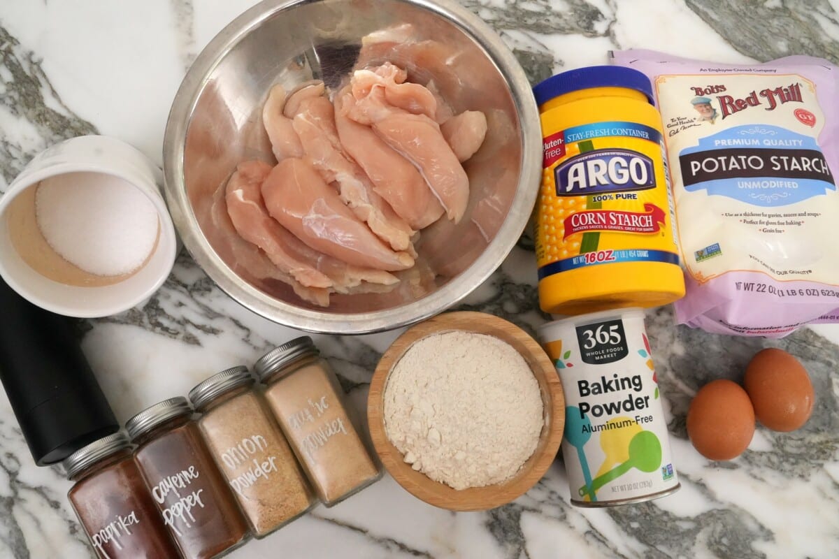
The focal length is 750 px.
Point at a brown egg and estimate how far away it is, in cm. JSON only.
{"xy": [721, 420], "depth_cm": 53.9}
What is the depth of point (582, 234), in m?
0.49
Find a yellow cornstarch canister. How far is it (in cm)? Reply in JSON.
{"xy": [604, 195], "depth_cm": 49.2}
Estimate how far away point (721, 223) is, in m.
0.54
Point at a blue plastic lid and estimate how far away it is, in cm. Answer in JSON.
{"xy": [593, 81], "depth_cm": 49.9}
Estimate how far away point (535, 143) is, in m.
0.50
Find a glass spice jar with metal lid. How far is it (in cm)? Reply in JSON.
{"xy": [315, 420], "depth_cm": 51.1}
